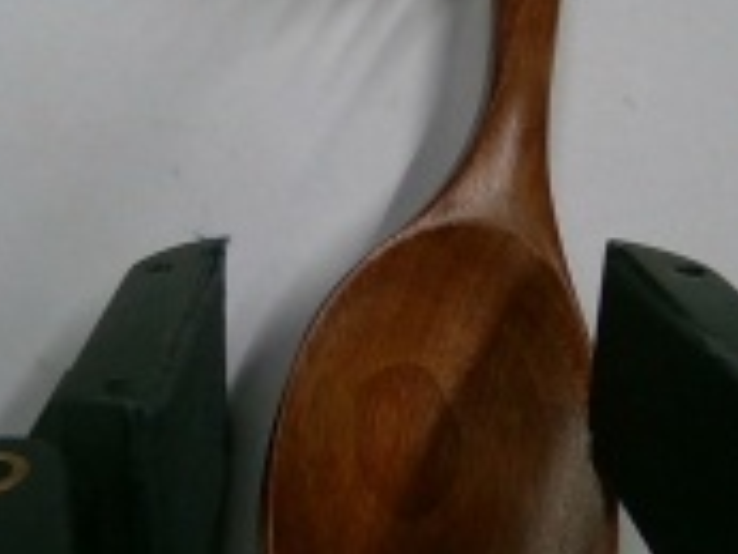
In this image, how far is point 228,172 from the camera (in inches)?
4.87

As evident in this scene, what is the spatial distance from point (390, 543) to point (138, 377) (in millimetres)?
28

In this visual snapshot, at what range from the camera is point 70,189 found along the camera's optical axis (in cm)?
11.8

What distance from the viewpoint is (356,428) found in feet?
0.282

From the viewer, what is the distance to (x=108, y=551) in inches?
2.58

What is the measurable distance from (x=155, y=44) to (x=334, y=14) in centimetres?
2.7

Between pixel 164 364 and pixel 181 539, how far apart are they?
0.049 feet

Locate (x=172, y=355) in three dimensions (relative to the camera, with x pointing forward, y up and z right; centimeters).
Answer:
(7.2, -0.6, -1.5)

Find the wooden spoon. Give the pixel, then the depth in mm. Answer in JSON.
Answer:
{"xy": [445, 492], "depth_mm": 85}

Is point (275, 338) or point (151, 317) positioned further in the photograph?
point (275, 338)

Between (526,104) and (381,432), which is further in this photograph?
(526,104)

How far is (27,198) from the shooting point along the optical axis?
0.382ft

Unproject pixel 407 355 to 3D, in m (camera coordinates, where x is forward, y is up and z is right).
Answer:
(0.091, -0.008, 0.004)

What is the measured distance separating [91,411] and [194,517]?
0.018m

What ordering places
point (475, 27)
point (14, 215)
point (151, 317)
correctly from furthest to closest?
point (475, 27)
point (14, 215)
point (151, 317)

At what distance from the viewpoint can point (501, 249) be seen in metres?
0.100

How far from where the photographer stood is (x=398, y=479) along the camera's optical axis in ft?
0.278

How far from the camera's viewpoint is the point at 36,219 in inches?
4.55
